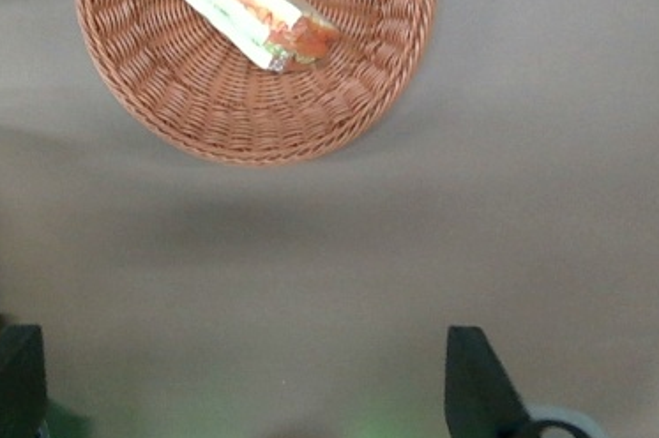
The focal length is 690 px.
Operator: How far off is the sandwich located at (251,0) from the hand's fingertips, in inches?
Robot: The distance separating the sandwich located at (251,0) from the fingertips is 14.9in.
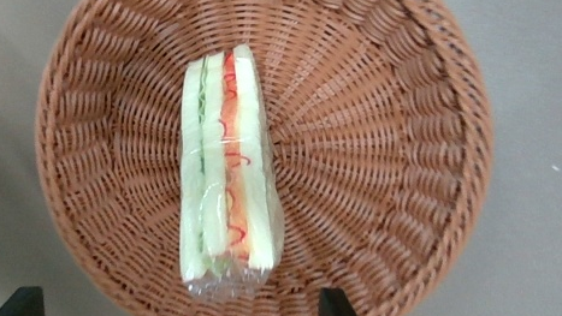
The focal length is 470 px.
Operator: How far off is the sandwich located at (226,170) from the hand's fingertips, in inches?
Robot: The distance separating the sandwich located at (226,170) from the fingertips is 4.5in.
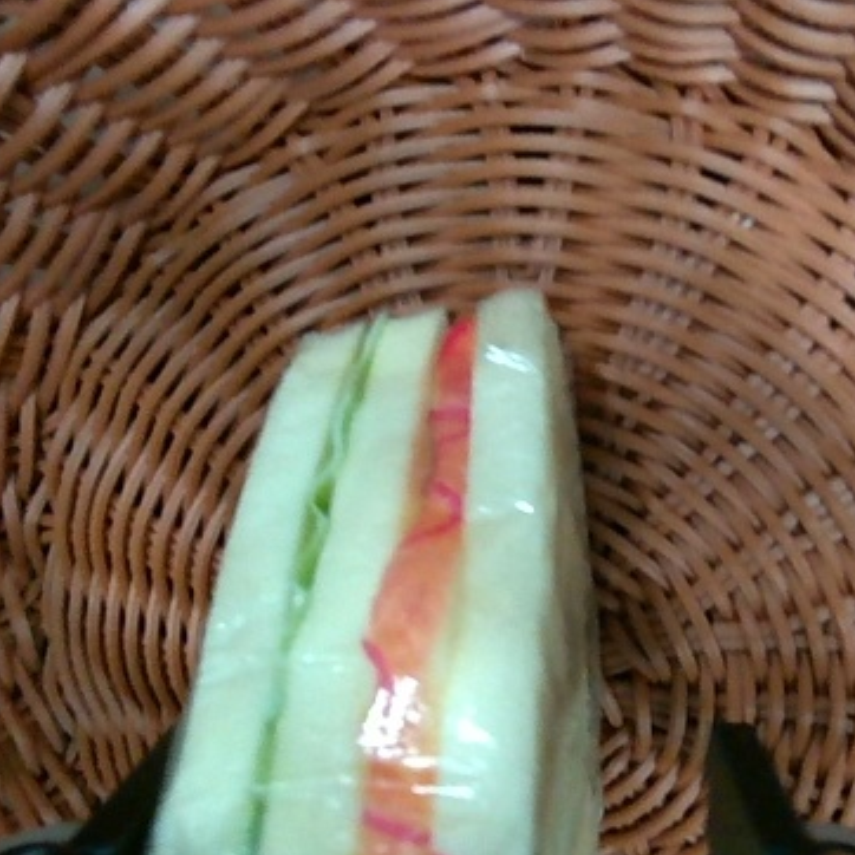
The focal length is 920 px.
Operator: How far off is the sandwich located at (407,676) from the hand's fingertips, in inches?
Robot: The distance separating the sandwich located at (407,676) from the fingertips is 2.1in.
